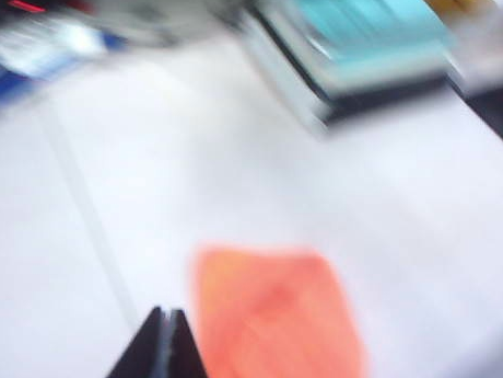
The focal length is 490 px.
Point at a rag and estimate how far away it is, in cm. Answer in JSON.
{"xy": [278, 313], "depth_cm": 50.9}
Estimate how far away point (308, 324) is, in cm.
51.0
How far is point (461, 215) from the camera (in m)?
0.663
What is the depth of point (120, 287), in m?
0.487
